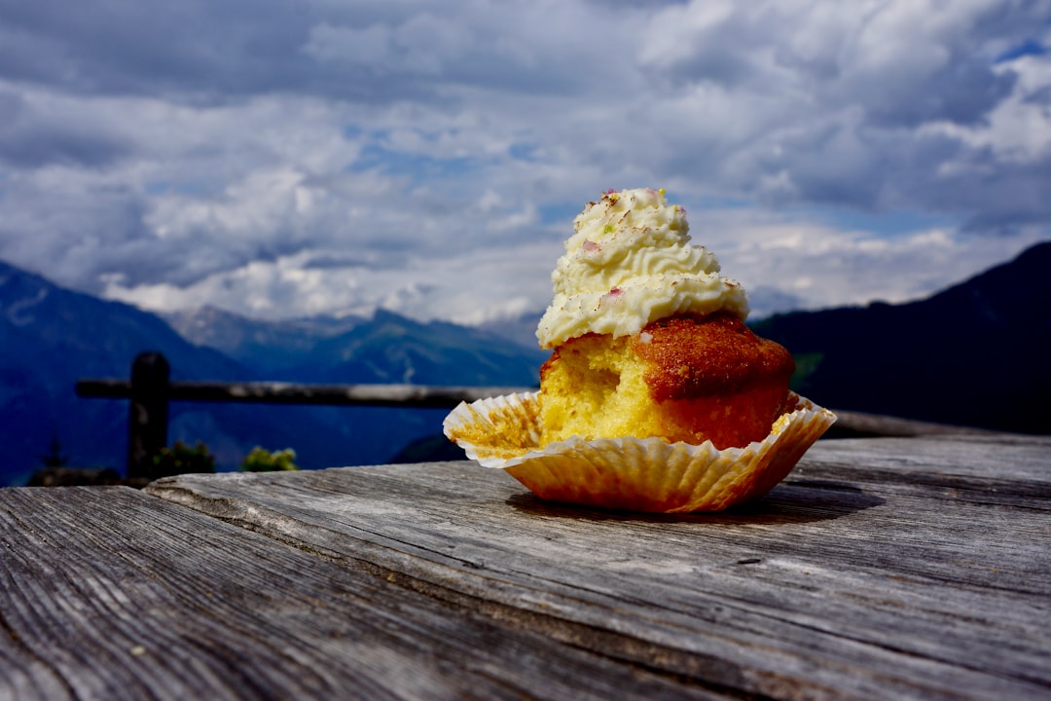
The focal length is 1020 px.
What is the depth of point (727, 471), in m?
0.265
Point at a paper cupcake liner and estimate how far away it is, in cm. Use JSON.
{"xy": [632, 459], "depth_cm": 26.3}
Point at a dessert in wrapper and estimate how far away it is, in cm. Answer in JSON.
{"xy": [646, 379], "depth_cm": 27.9}
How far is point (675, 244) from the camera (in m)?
0.303
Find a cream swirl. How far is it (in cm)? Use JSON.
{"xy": [633, 272], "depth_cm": 29.7}
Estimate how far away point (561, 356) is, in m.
0.305
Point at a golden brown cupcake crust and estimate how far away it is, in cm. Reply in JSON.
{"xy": [707, 356], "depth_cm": 27.7}
